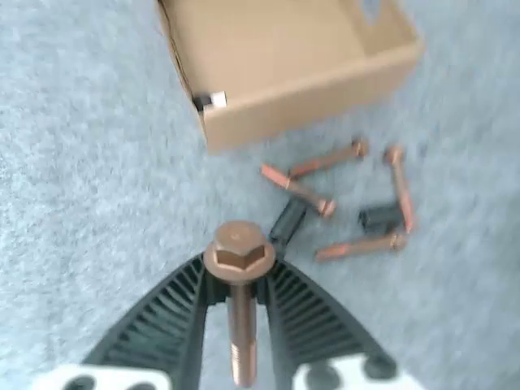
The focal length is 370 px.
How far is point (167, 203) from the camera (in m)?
0.32
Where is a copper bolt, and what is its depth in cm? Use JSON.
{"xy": [326, 206], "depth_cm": 30.7}
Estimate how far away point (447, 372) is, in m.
0.29
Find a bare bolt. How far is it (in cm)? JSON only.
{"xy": [394, 241], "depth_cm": 30.2}
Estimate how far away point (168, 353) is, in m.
0.08
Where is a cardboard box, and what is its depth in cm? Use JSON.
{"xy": [291, 62], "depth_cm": 36.4}
